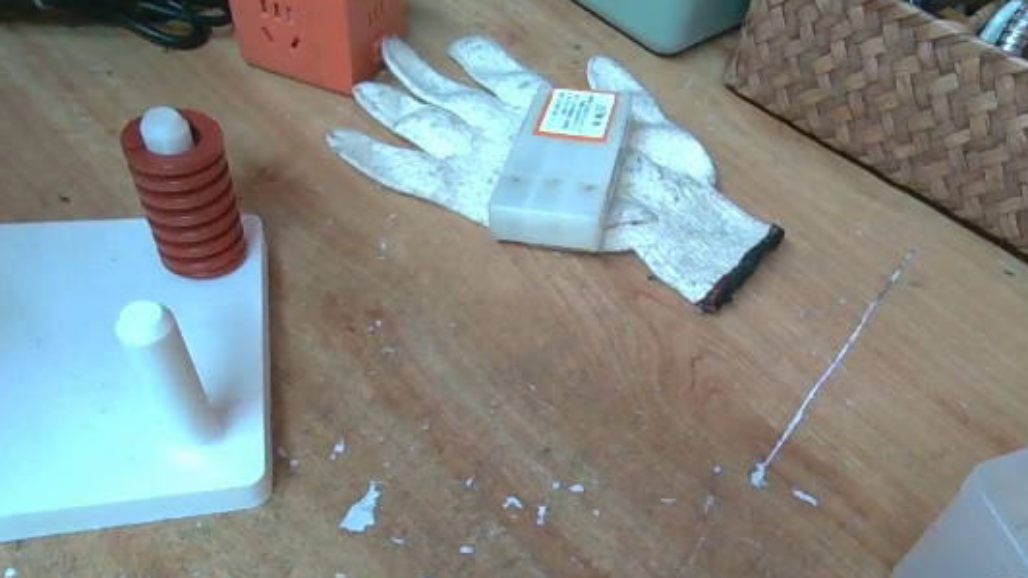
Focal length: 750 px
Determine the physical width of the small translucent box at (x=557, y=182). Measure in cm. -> 4.9
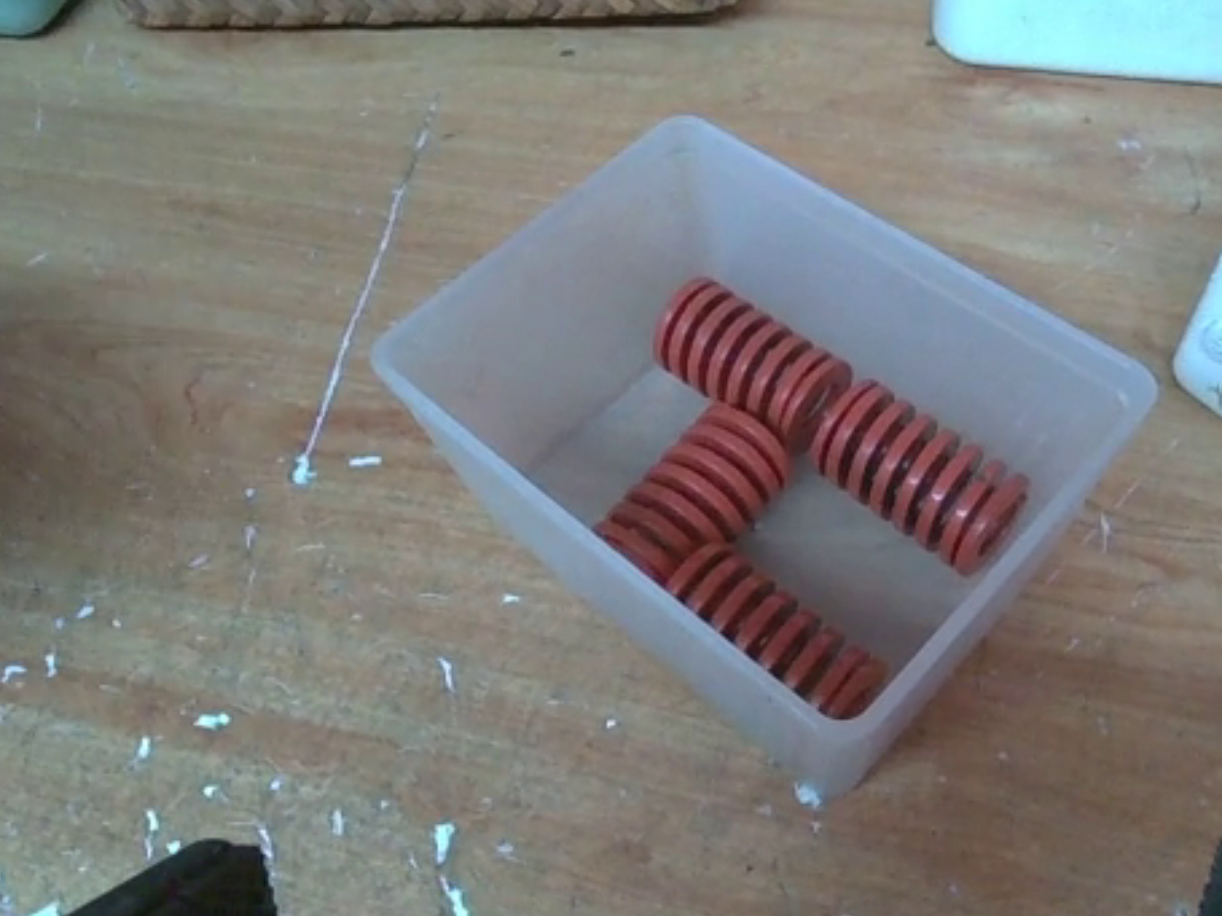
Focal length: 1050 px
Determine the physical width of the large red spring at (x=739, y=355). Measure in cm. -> 2.6
